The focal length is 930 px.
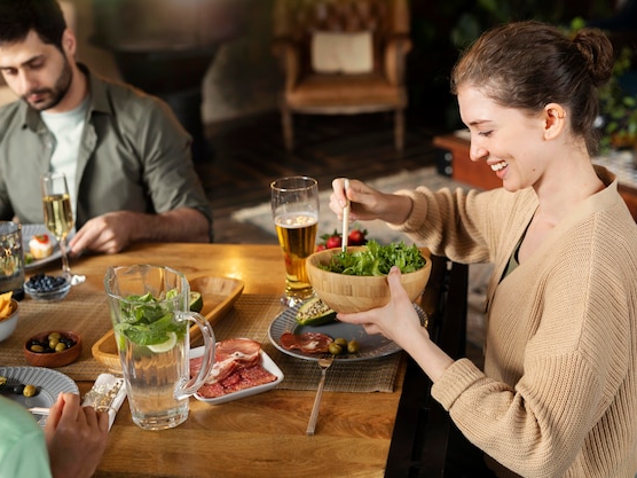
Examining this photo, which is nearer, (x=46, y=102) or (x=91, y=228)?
(x=91, y=228)

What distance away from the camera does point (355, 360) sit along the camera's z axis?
1.47m

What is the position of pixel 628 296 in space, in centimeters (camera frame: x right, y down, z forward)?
(44, 8, 132)

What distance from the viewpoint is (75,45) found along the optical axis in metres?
2.46

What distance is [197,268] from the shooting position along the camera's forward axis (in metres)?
1.90

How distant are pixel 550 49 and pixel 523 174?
0.19 m

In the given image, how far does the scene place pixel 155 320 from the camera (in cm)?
128

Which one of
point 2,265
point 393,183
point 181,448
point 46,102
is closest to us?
point 181,448

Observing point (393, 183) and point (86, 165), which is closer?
point (86, 165)

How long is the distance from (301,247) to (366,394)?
1.27 ft

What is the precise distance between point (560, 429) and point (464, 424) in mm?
131

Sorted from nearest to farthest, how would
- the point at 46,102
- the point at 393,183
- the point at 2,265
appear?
the point at 2,265 < the point at 46,102 < the point at 393,183

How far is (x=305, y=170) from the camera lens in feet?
16.7

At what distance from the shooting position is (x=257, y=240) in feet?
13.4

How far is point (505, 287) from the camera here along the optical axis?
1.52 meters

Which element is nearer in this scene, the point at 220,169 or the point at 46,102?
the point at 46,102

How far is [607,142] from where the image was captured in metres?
4.12

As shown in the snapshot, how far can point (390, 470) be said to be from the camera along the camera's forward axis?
121 cm

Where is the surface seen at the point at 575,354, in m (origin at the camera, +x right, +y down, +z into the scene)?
(0.34, 0.15, 1.23)

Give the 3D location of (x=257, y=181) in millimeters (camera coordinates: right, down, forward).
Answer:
(-326, -304, 4924)

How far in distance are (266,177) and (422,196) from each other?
10.4 feet

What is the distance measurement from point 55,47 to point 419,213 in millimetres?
1085

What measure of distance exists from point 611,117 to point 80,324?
358 cm
